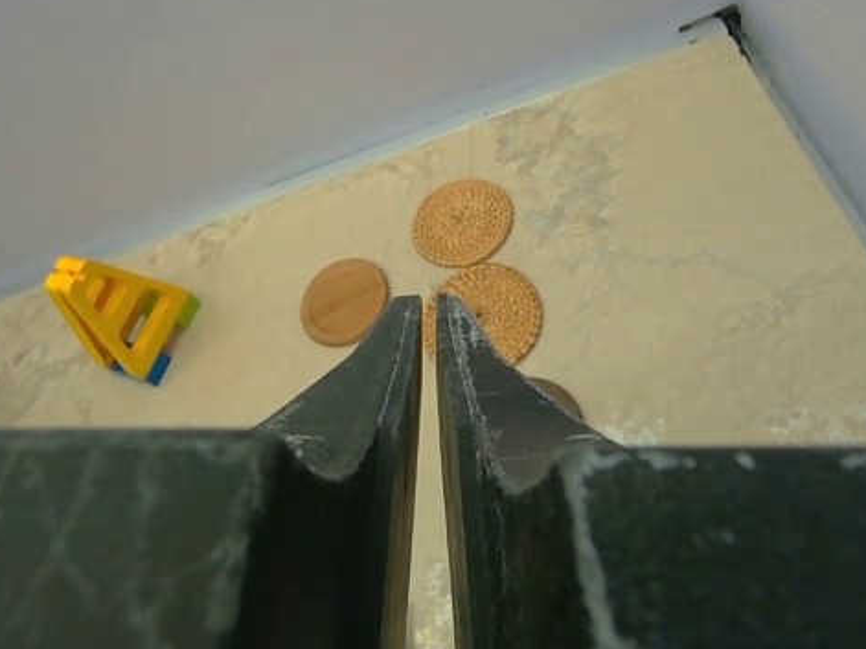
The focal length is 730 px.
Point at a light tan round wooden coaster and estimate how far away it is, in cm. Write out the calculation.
Pixel: (326, 306)
Opposite edges: (309, 335), (378, 266)
Size in pixels = √((378 - 309)² + (335 - 266)²) = 98 px
Physical size ≈ 9.1 cm
Distance = focal length × physical size / size in pixels = 730 × 9.1 / 98 = 67.8 cm
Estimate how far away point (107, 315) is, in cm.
66.0
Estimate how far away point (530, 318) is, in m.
0.61
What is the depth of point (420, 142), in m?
0.77
